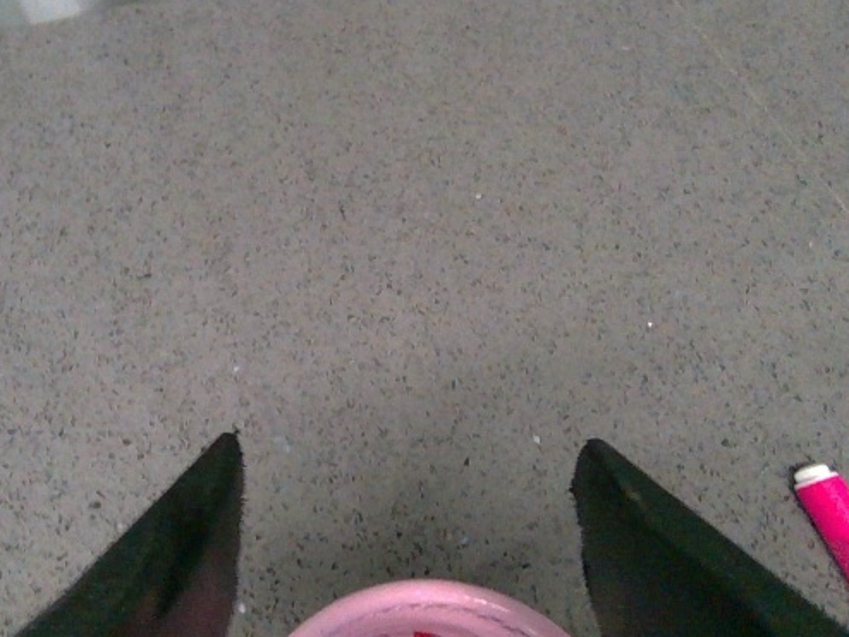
[INFO] Image-frame vertical shift to point the gripper at the pink pen: down
[INFO] remaining fingertip advance to the pink pen (centimetres): 9
[INFO] TCP lateral offset to the pink pen (centimetres; use signs: + is left): -16
